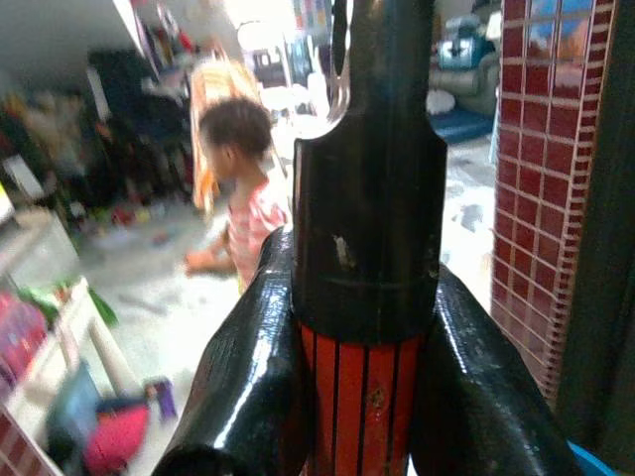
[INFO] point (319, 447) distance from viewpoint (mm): 67
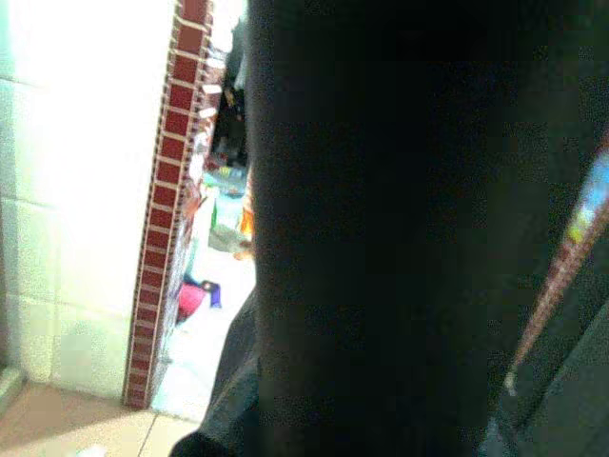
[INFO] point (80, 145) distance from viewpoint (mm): 782
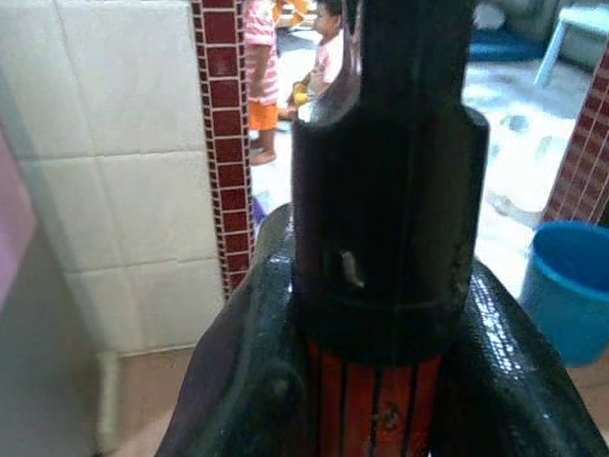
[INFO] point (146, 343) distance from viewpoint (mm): 1078
